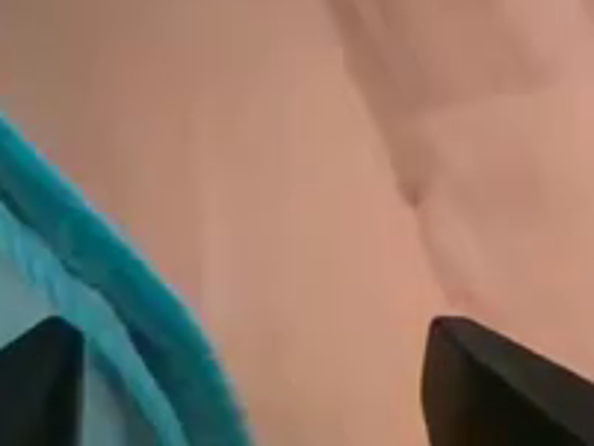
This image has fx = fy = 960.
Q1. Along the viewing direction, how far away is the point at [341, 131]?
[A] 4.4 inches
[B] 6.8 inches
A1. B

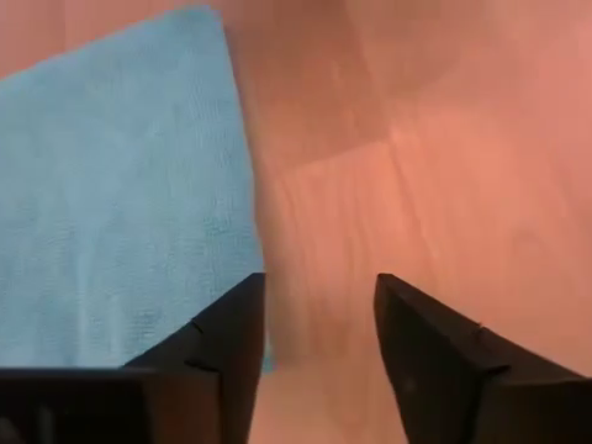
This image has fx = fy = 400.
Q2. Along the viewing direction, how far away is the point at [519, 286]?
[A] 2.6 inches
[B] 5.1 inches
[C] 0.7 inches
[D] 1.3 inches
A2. B

